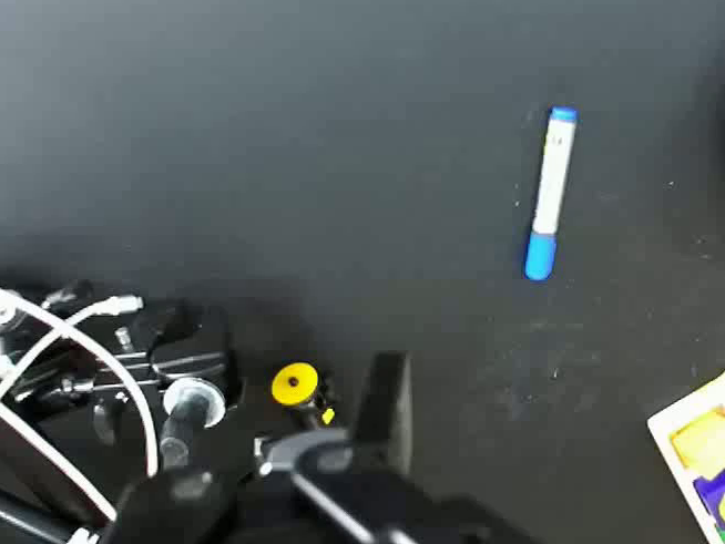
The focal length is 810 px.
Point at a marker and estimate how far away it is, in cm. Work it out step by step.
Pixel: (562, 114)
Endpoints: (536, 280), (564, 107)
Size in the image = sqrt((564 - 536)^2 + (280 - 107)^2) = 175 px
Actual size ≈ 13.1 cm
Distance = focal length * actual size / size in the image = 810 * 13.1 / 175 = 60.6 cm
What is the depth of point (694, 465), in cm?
72.6
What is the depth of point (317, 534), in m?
0.11
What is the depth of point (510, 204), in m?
0.59
